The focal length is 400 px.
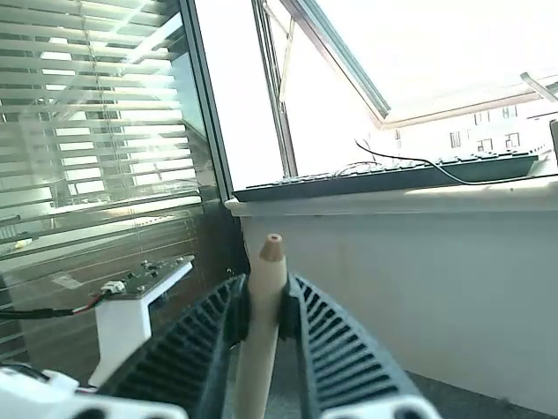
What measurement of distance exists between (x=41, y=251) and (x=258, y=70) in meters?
0.544

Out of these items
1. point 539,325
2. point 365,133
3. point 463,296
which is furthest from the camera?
point 365,133

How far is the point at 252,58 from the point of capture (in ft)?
2.808

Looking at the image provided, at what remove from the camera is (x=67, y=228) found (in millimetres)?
635

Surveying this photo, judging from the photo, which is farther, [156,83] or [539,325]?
[156,83]

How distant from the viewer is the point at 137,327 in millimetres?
184

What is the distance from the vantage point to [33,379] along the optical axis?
0.148 metres

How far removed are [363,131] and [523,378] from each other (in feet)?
2.412

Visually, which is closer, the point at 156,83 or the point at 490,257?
the point at 490,257

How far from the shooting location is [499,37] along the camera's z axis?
754mm

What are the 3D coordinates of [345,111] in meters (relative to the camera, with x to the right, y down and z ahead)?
(0.174, -0.254, 1.027)

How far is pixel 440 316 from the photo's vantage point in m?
0.512

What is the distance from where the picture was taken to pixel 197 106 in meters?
0.769

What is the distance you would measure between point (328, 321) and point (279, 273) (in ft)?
0.076

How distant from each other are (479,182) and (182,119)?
1.827 ft

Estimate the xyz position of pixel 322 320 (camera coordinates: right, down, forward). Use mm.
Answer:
(11, 29, 103)

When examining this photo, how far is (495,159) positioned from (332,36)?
672mm

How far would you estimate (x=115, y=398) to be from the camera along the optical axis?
7.7 cm

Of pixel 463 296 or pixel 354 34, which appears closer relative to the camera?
pixel 463 296

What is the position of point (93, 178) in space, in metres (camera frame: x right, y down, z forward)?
(-0.305, -0.051, 0.663)

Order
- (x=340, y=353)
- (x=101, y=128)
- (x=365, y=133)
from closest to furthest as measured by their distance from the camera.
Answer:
(x=340, y=353) < (x=101, y=128) < (x=365, y=133)

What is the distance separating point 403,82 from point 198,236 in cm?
62.6

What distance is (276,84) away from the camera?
0.888 meters
